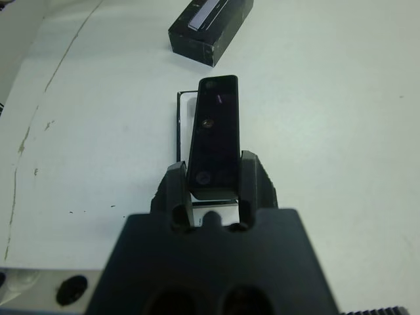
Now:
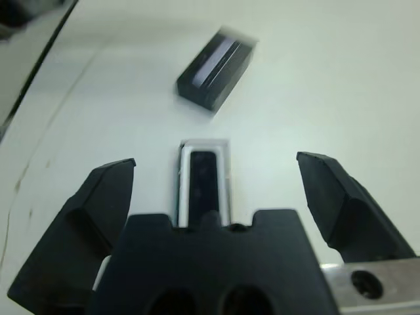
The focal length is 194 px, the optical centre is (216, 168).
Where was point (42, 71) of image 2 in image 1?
[38, 39]
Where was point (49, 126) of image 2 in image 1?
[47, 90]
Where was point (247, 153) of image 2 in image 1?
[250, 104]
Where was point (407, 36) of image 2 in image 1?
out of view
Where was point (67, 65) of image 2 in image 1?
[61, 30]
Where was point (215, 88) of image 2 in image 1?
[212, 34]
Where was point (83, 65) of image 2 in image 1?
[76, 28]
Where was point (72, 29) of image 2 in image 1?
out of view
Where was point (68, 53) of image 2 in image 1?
[61, 18]
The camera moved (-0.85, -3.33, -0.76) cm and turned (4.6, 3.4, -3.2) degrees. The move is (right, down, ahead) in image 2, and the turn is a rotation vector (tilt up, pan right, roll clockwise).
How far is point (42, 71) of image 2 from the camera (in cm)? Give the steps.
Match in image 1: (38, 39)
Lens distortion: too large to triangulate
Depth by eye: about 24.2 cm
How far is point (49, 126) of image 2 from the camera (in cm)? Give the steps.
Match in image 1: (47, 90)
Lens distortion: small
Without the rotation = (47, 90) rotated by (-4.6, -3.4, 3.2) degrees = (36, 94)
Parallax in y = 94 - 126 = -32 px
Pixels from centre = 94 - 168 = -74 px
Depth = (focal length * move down - pixels from centre * move ahead) / parallax = (194 * (-3.33) - (-74) * (-0.76)) / (-32) = (-646.02 - 56.24) / (-32) = -702.26 / (-32) = 21.9 cm
